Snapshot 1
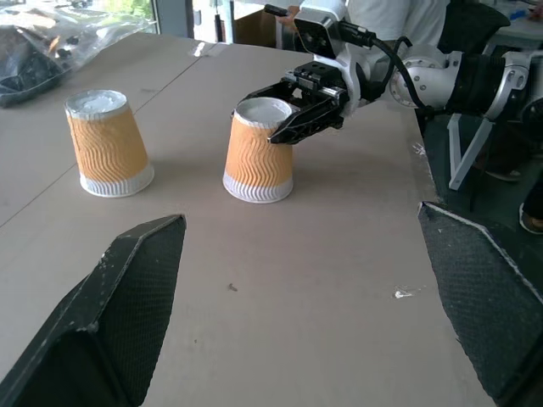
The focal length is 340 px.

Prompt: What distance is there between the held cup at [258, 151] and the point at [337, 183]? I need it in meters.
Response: 0.11

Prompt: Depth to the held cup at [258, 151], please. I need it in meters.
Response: 0.30

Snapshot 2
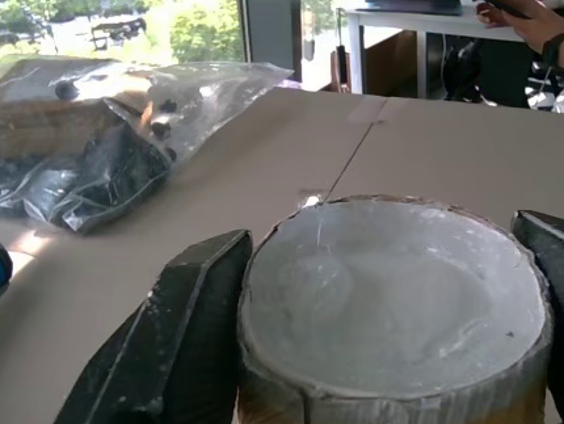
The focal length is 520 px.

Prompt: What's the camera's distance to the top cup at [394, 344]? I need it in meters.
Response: 0.08

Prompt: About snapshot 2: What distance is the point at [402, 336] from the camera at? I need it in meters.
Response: 0.08

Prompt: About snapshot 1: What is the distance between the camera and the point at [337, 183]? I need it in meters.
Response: 0.36

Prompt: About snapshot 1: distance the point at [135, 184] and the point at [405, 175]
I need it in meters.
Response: 0.29

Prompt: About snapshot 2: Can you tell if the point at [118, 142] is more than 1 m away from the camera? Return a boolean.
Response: False

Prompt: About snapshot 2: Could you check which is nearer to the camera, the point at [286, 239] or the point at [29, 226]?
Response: point at [286, 239]

